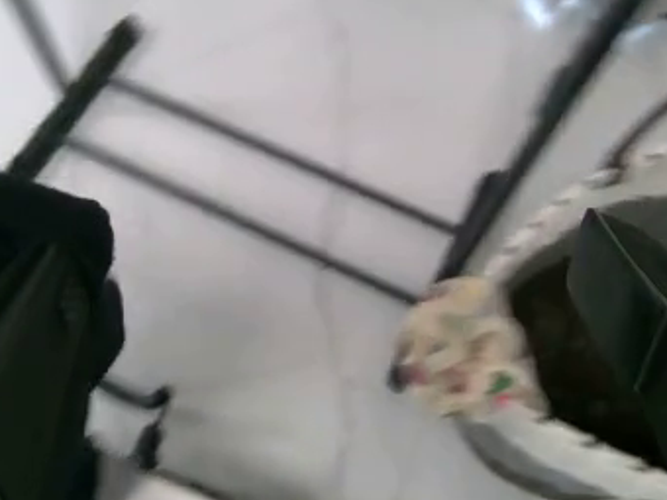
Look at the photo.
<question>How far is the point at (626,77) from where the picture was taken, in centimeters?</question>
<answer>123.5 centimeters</answer>
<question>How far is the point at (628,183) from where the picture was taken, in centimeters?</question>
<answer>66.1 centimeters</answer>
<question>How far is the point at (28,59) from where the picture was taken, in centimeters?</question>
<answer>114.4 centimeters</answer>
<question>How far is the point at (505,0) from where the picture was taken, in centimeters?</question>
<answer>128.0 centimeters</answer>
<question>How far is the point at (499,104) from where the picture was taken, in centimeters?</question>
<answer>119.1 centimeters</answer>
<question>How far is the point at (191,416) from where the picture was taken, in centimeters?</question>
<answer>94.5 centimeters</answer>
